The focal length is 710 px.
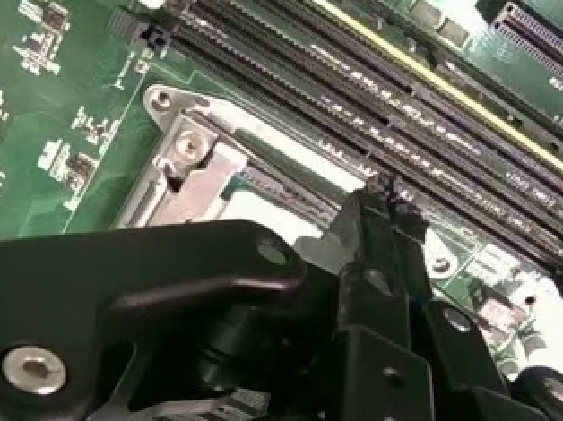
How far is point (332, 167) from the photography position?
0.199m

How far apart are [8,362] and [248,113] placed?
13.0 centimetres

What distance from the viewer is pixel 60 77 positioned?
194mm

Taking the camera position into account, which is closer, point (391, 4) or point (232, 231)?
point (232, 231)

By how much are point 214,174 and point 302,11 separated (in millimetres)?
48

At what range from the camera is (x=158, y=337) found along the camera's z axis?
98mm

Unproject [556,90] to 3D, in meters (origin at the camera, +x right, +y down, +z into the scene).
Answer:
(0.073, -0.032, 0.187)

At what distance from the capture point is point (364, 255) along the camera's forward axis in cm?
12.9

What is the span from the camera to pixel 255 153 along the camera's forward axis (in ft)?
0.644

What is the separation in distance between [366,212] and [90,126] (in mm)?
92

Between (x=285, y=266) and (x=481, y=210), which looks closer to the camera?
(x=285, y=266)

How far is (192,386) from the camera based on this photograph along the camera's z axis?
0.104 m

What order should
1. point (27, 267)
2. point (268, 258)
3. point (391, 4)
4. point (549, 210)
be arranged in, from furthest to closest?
point (549, 210)
point (391, 4)
point (268, 258)
point (27, 267)

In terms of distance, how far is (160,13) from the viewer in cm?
17.4

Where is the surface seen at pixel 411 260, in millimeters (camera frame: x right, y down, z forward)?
(26, 10, 138)

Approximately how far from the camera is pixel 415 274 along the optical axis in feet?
0.438

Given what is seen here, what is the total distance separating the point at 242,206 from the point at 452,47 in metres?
0.070

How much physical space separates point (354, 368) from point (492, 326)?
0.146 m

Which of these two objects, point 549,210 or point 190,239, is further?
point 549,210

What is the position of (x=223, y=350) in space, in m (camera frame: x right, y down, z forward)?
(-0.009, 0.021, 0.106)

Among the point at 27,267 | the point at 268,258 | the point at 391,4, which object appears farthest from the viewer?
the point at 391,4

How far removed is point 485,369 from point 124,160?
0.127 metres

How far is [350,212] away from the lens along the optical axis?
149 mm
